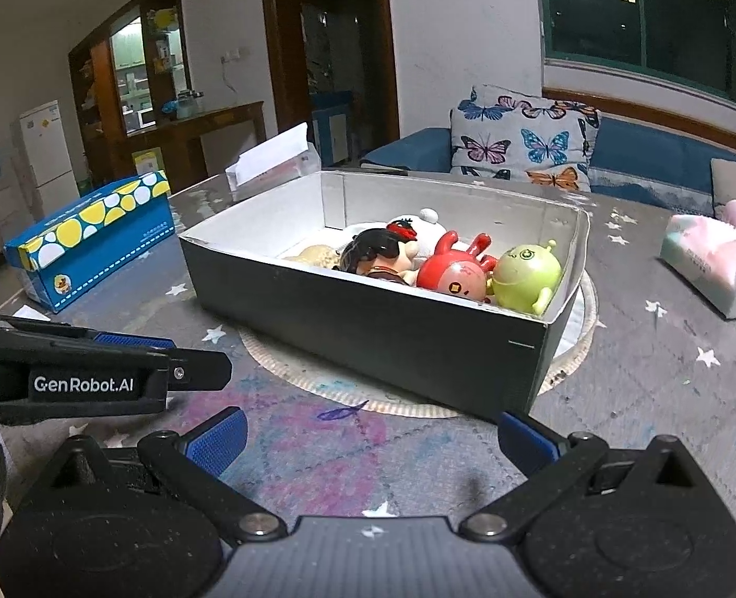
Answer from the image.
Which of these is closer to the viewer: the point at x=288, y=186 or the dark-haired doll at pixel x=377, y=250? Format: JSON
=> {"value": "dark-haired doll at pixel x=377, y=250"}
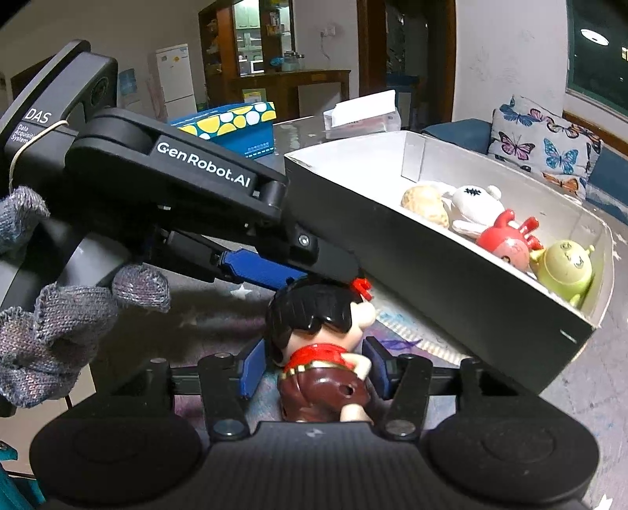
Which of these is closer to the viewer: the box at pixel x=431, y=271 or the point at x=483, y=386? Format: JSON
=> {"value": "point at x=483, y=386"}
